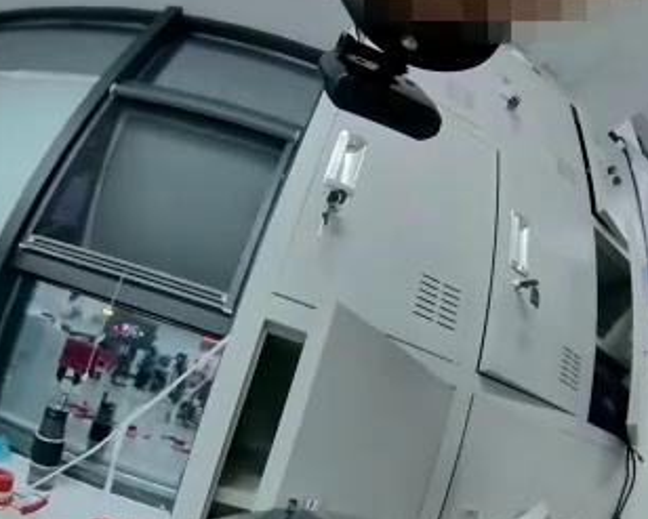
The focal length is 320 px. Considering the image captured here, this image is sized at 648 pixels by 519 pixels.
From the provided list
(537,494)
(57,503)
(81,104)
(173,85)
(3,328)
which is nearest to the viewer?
(537,494)

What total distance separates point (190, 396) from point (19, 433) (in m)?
0.68

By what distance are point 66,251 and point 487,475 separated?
1.30 meters

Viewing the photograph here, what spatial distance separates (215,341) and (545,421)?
971 mm

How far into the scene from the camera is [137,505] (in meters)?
0.65

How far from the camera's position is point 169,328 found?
3.344 feet

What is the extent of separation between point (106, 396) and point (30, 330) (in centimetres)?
40.7

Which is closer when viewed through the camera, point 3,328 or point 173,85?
point 3,328

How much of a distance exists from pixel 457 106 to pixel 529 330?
420 mm

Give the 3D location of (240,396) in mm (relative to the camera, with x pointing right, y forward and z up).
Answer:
(-86, 302, -141)

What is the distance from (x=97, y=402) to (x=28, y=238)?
65.8 cm

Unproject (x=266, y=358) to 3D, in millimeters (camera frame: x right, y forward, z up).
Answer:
(-67, 356, -115)

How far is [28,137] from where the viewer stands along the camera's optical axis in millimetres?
1121

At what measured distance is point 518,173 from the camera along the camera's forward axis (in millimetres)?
575

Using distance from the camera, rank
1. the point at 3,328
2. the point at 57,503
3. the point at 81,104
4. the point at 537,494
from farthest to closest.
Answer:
the point at 81,104
the point at 3,328
the point at 57,503
the point at 537,494

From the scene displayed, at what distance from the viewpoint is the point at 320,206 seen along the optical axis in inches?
16.25

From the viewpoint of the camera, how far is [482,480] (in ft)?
1.10

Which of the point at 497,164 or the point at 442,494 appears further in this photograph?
the point at 497,164

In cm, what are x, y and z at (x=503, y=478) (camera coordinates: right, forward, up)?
(26.4, 34.6, -28.1)

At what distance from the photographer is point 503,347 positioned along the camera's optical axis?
0.41 metres

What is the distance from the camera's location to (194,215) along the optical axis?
118.0 centimetres

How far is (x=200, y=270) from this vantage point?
1106 mm

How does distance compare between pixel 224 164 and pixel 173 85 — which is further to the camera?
pixel 173 85
